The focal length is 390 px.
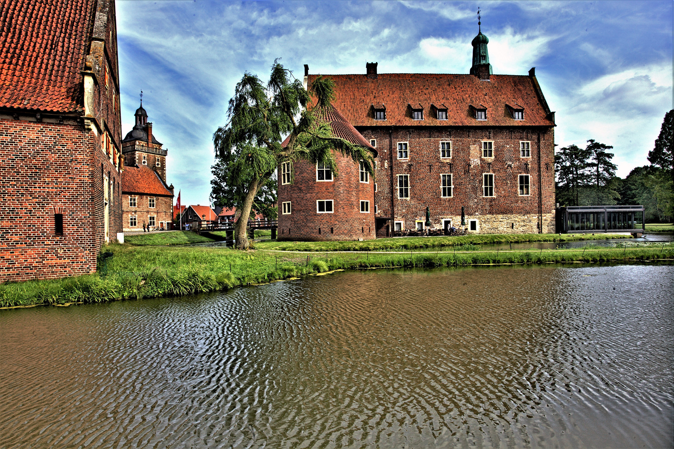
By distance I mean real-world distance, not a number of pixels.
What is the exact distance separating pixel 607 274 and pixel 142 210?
57614 millimetres

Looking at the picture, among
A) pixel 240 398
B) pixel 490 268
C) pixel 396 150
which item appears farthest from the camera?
pixel 396 150

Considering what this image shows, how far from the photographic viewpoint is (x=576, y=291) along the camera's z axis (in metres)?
10.9

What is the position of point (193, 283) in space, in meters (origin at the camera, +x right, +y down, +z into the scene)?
(-4.22, 1.72, 11.47)

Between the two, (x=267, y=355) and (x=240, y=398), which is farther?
(x=267, y=355)

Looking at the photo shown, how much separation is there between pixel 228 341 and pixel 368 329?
260 cm

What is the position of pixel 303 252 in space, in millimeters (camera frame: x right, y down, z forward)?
(-1757, 1470, 20812)

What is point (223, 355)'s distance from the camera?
625cm

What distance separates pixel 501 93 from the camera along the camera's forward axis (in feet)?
128

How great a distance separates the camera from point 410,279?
13328 mm

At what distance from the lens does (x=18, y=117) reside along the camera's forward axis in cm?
1106

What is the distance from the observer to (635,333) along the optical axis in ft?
23.1

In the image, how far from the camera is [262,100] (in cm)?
1953

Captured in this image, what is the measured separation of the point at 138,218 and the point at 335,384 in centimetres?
5888

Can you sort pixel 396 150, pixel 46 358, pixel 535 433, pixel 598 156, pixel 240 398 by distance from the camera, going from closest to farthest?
pixel 535 433 → pixel 240 398 → pixel 46 358 → pixel 396 150 → pixel 598 156

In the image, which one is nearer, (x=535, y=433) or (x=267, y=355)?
(x=535, y=433)

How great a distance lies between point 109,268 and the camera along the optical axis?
12531 millimetres

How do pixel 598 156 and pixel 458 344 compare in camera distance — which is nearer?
pixel 458 344

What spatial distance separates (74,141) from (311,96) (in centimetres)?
1273

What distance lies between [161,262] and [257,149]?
704 cm

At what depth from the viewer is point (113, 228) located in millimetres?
18688

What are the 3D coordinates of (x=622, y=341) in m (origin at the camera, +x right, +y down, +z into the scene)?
(4.82, 1.98, 6.60)

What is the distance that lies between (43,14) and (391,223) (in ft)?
91.9
